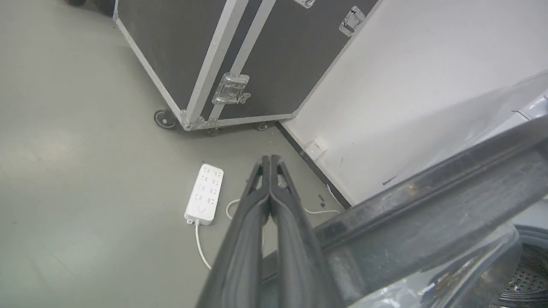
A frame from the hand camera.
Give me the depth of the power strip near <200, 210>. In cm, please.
72.0
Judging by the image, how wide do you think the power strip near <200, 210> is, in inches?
3.8
